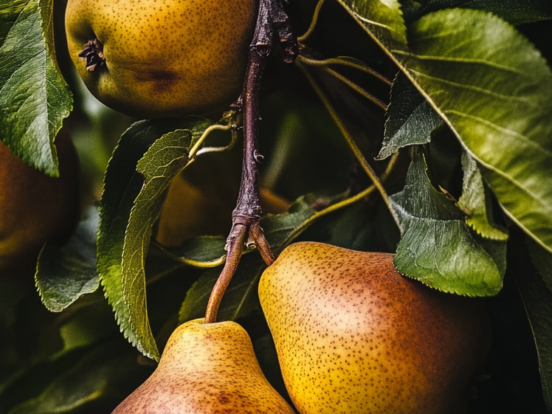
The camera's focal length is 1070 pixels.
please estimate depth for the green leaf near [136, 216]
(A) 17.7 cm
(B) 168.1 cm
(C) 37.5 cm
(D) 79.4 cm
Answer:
(C)
